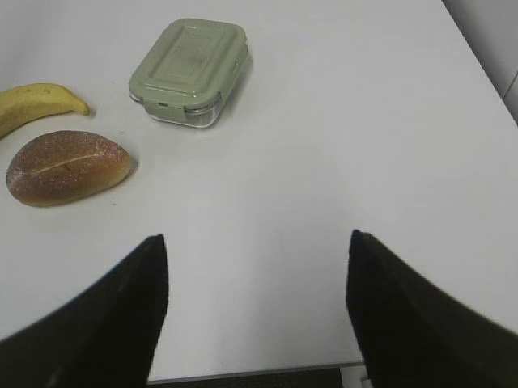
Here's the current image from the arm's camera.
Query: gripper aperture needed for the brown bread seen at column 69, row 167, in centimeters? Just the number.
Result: 7.0
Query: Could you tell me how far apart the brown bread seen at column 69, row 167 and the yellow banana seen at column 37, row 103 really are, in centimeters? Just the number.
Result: 13.3
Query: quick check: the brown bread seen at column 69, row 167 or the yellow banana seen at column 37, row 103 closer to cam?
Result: brown bread
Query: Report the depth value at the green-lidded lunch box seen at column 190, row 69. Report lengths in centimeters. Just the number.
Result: 42.5
